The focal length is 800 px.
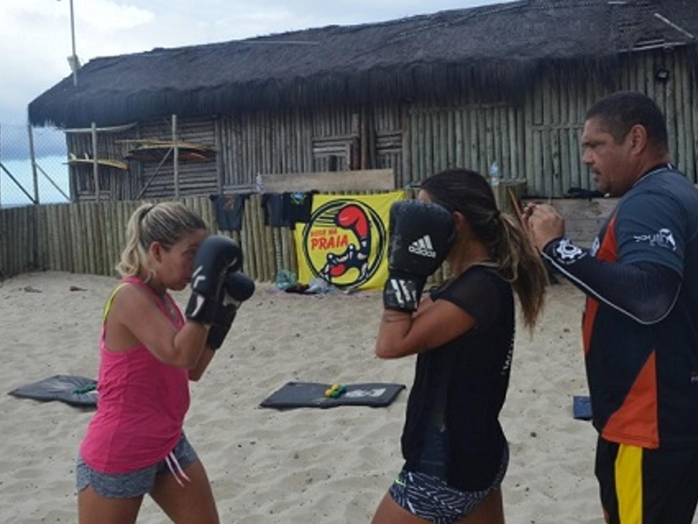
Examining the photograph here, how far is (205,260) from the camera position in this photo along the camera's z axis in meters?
2.45

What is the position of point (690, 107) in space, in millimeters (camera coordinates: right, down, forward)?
(5311, -2407, 12274)

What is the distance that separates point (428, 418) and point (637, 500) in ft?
1.93

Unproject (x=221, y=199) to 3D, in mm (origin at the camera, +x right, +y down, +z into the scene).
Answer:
(-1901, -932, 11923)

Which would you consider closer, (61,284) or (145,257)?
(145,257)

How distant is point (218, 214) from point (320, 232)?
176 cm

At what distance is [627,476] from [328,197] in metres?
9.28

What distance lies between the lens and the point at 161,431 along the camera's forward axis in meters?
2.61

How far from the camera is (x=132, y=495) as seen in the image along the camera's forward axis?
2.54m

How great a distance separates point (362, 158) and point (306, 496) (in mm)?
10929

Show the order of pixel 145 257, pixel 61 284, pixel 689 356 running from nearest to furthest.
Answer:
pixel 689 356, pixel 145 257, pixel 61 284

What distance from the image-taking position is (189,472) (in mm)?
2712

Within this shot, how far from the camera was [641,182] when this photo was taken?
2.17 meters

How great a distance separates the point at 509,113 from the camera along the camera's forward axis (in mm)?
13411

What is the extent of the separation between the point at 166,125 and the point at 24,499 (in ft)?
42.7

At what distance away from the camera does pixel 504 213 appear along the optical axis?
2475 millimetres

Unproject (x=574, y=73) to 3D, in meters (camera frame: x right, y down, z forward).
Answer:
(3.65, -3.05, 12.81)

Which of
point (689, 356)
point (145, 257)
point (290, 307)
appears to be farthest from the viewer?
point (290, 307)

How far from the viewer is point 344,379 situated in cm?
658

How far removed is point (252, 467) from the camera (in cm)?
471

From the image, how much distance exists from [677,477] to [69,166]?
17565 millimetres

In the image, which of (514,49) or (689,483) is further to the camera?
(514,49)

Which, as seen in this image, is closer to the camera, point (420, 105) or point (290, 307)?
point (290, 307)
